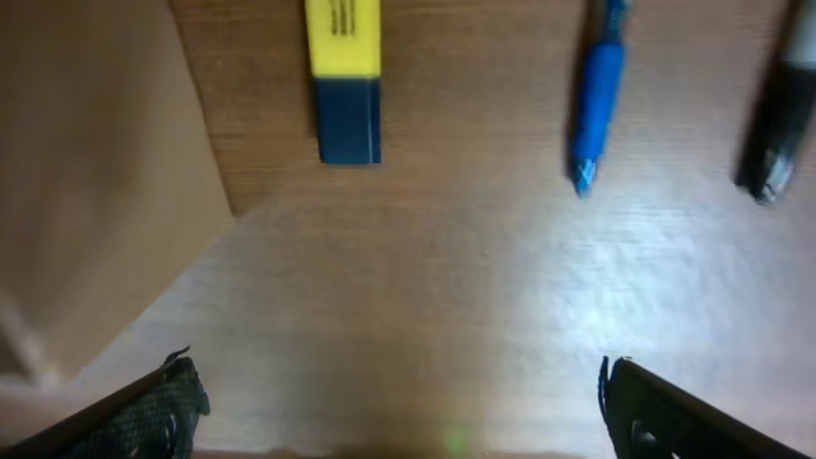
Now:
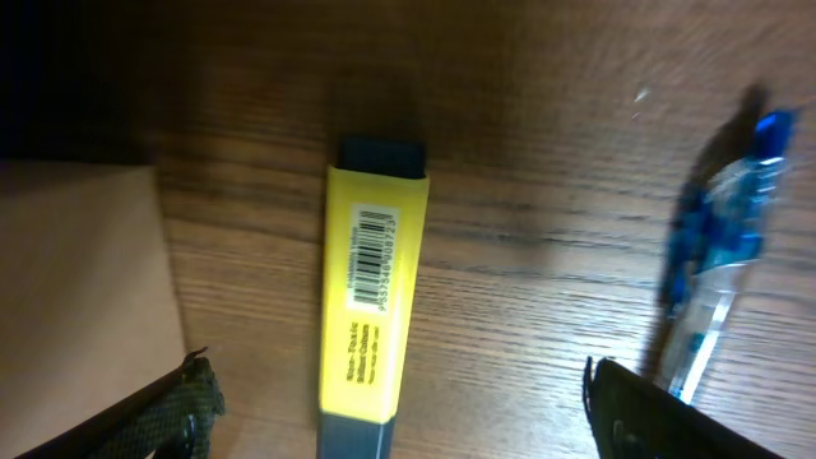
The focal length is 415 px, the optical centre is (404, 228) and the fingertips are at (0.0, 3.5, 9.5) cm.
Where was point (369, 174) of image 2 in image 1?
out of view
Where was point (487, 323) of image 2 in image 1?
out of view
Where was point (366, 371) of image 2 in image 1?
[347, 21]
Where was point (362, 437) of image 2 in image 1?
[354, 104]
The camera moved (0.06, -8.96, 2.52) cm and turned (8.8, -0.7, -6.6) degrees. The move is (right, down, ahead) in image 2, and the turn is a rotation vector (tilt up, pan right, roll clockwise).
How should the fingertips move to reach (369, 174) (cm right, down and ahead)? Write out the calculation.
Match in image 1: out of view, so can't triangulate
Depth by eye ≈ 10.2 cm
Right of the camera = (x − centre x) × depth / focal length = (369 − 404) × 10.2 / 415 = -0.9 cm
Down from the camera = (y − centre y) × depth / focal length = (174 − 228) × 10.2 / 415 = -1.3 cm
From the fingertips = (right, down, depth) − fingertips = (-0.9, -1.3, 10.2) − (0.0, 3.5, 9.5) = (-0.9, -4.8, 0.7) cm
Between the fingers? no
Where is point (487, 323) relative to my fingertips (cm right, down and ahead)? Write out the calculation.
Match in image 1: out of view, so can't triangulate
Depth by eye ≈ 12.6 cm
Right of the camera = (x − centre x) × depth / focal length = (487 − 404) × 12.6 / 415 = 2.5 cm
Down from the camera = (y − centre y) × depth / focal length = (323 − 228) × 12.6 / 415 = 2.9 cm
From the fingertips = (right, down, depth) − fingertips = (2.5, 2.9, 12.6) − (0.0, 3.5, 9.5) = (2.5, -0.6, 3.1) cm
Between the fingers? no
